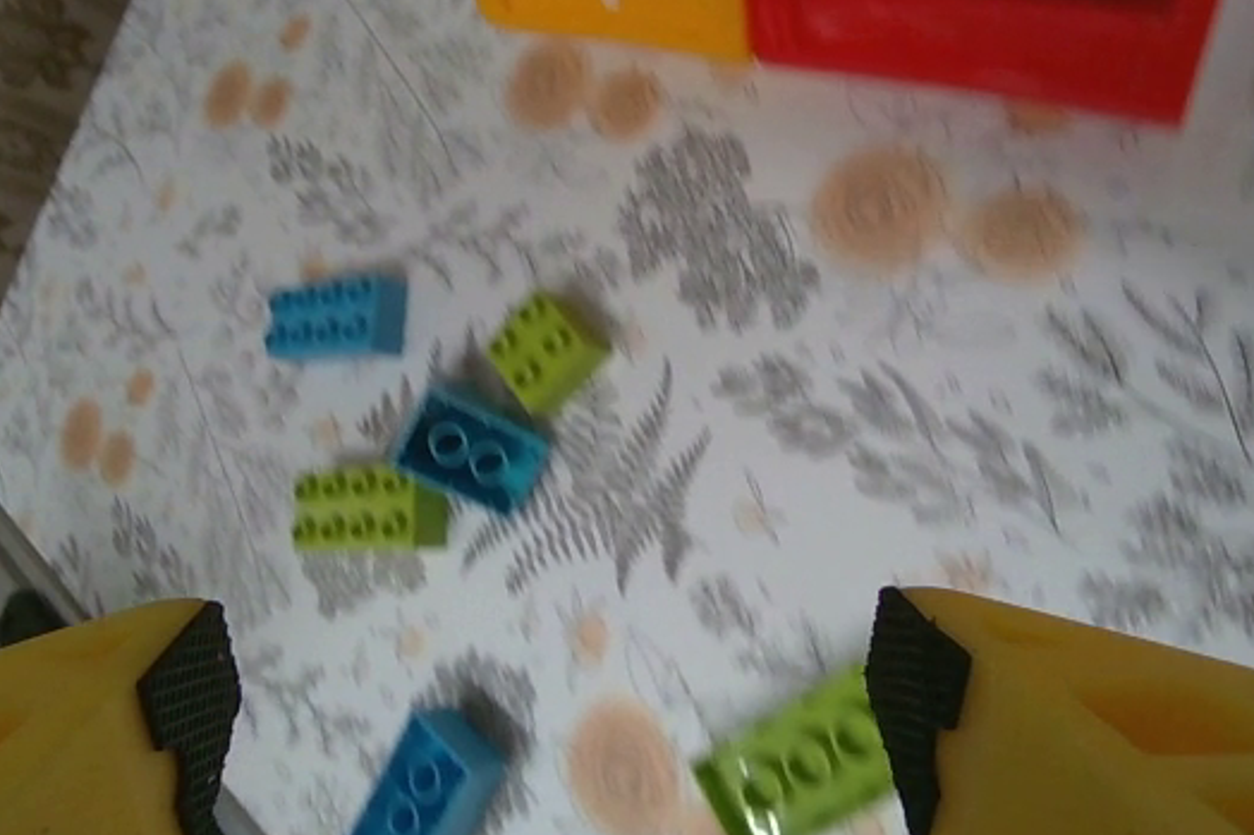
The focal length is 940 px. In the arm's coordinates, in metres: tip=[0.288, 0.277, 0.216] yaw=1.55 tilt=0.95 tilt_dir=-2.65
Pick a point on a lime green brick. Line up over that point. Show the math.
Lime green brick: at (350, 508)
Where the gripper would land: (969, 618)
Error right in the image ≈ -0.213 m
Error up in the image ≈ 0.044 m
Image right, in the arm's axes = (cos(yaw), sin(yaw)) = (cos(1.55), sin(1.55)) = (0.021, 1.000)
Image up, in the arm's axes = (-sin(yaw), cos(yaw)) = (-1.000, 0.021)
Move = error right × image right + error up × image up = -0.213 × (0.021, 1.000) + 0.044 × (-1.000, 0.021) = (-0.048, -0.212) m
Goal = tip + move = (0.288, 0.277) + (-0.048, -0.212) = (0.240, 0.065) m
Length of the move = √((-0.048)² + (-0.212)²) = 0.217 m
Lined up already (within 0.02 m)? 0.217 ≥ 0.02, so no
